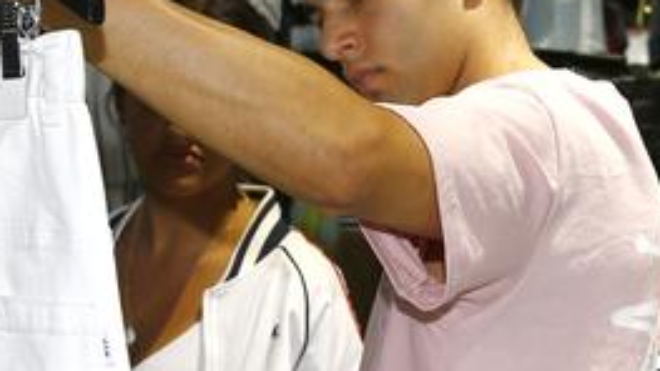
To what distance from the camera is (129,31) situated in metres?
1.58

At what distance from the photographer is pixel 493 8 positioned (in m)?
2.07

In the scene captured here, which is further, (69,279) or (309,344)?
(309,344)

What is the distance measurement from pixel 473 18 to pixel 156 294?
1.40 m

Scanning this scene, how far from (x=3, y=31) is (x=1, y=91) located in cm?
6

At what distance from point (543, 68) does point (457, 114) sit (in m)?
0.27

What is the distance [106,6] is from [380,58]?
1.56ft

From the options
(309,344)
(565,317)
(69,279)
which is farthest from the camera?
(309,344)

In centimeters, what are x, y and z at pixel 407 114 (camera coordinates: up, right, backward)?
(6, 7, -175)

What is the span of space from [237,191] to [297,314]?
15.6 inches

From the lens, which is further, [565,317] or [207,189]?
[207,189]

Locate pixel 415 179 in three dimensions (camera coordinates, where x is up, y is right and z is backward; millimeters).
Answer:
(5, 72, -1714)

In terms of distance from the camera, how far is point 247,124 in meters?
1.60

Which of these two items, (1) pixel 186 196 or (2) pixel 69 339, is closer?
(2) pixel 69 339

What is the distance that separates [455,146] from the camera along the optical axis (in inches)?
68.5

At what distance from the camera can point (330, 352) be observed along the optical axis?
3089mm

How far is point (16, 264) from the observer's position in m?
1.61

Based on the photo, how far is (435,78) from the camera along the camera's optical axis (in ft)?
6.65

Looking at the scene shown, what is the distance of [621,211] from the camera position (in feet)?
6.40

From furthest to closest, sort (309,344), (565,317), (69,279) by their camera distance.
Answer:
(309,344)
(565,317)
(69,279)

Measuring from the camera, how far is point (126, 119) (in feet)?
11.2

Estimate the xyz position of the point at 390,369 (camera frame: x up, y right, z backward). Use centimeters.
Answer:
(-19, 6, -205)

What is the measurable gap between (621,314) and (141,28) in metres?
0.64
